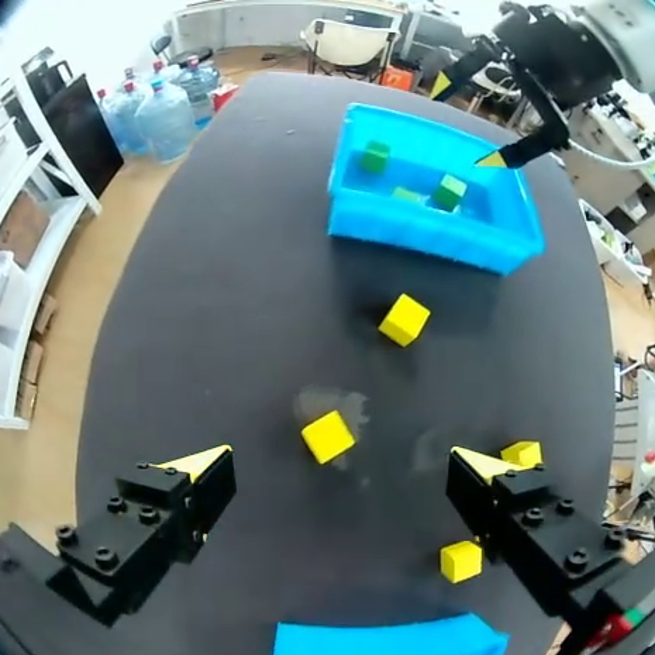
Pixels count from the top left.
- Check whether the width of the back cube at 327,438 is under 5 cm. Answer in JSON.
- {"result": true}
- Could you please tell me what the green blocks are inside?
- A blue bin
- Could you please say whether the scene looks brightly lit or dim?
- Brightly lit
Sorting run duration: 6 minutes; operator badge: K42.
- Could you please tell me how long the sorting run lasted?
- The sorting run lasted 6 minutes.
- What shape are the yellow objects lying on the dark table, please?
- The yellow objects are cubes.
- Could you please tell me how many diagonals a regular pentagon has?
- A regular pentagon has five diagonals.
